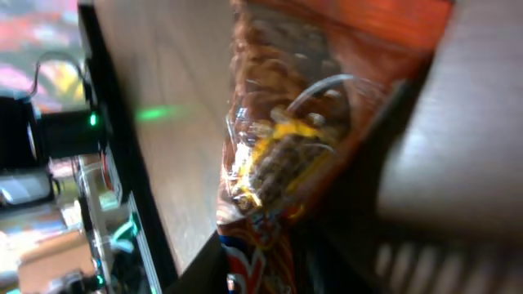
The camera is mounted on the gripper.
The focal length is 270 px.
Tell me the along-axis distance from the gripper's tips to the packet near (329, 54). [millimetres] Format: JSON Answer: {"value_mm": 8}
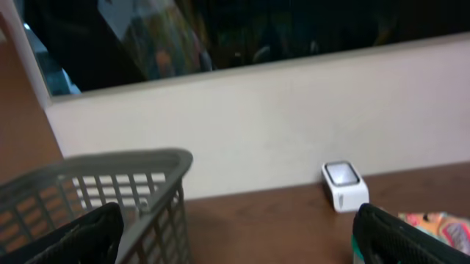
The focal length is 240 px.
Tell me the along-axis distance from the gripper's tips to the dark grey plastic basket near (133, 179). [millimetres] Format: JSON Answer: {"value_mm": 263}
